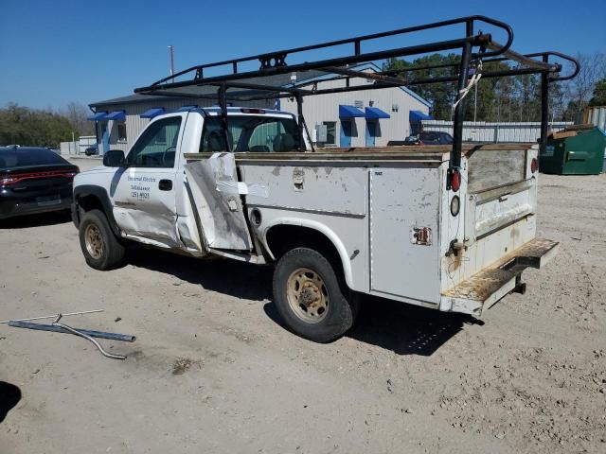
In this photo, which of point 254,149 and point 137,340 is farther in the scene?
point 254,149

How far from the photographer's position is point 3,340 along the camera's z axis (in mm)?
4785

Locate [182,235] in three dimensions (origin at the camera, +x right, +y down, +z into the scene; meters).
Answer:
(-1.31, 0.10, 5.55)

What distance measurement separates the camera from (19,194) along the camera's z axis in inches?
401

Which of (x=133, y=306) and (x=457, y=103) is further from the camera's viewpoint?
(x=133, y=306)

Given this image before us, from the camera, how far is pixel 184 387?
385cm

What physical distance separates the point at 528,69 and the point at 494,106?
5651 cm

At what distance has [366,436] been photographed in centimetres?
320

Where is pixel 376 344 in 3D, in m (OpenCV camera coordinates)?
(0.64, 1.04, 4.50)

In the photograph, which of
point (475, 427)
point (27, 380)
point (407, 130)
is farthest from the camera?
point (407, 130)

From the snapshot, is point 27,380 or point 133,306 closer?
point 27,380

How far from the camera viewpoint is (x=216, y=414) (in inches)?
137

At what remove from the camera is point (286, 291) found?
4.67 m

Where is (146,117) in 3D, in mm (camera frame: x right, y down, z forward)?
(-8931, -6233, 29172)

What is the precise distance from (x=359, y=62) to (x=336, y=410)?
256cm

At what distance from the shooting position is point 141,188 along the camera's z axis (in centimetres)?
592

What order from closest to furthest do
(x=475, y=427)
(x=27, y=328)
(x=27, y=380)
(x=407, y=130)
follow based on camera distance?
1. (x=475, y=427)
2. (x=27, y=380)
3. (x=27, y=328)
4. (x=407, y=130)

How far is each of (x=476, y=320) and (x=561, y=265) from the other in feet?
7.90

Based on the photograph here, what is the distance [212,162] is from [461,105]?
2453mm

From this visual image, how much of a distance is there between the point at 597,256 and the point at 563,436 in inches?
184

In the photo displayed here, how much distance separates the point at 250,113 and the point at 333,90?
3.42ft

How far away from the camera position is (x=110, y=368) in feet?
13.7

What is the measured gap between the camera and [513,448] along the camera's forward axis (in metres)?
3.02
